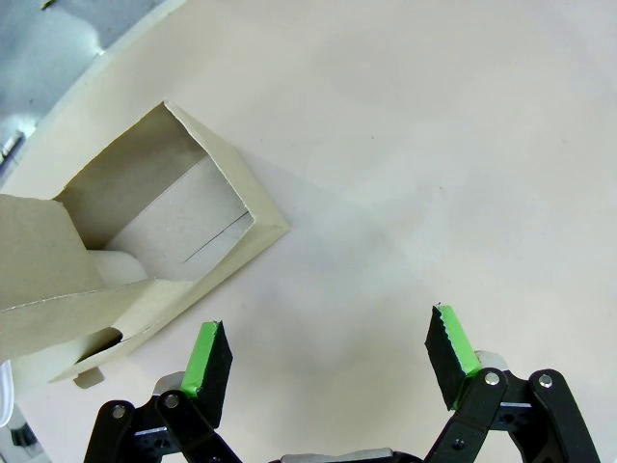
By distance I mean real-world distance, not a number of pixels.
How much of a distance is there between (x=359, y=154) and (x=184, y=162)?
5.07 inches

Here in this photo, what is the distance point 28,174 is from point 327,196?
0.322 metres

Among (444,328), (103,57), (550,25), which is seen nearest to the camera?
(444,328)

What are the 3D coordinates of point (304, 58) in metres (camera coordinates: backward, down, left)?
(-0.252, -0.140, 0.003)

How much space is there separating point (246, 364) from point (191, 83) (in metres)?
0.229

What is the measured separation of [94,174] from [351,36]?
21.5 centimetres

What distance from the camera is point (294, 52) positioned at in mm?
253

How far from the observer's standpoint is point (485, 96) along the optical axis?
0.230 metres

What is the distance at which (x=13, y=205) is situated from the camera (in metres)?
0.123

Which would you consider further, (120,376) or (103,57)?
(103,57)

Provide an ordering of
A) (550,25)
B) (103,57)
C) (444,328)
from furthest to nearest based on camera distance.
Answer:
(103,57) → (550,25) → (444,328)

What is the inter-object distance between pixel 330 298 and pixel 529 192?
167 mm

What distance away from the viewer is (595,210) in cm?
21.2

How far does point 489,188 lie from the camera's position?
0.226 m

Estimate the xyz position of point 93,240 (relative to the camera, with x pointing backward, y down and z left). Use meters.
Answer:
(-0.242, 0.003, 0.171)

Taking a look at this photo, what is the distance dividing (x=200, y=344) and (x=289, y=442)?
6.76 inches

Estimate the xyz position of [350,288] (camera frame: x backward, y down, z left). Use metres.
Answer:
(-0.236, 0.036, -0.029)

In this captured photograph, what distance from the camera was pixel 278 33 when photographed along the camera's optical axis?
25.6 cm

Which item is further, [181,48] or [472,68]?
[181,48]

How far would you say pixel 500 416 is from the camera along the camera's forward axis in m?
0.085

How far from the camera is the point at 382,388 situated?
0.229 metres

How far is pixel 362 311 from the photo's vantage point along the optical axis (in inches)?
9.22
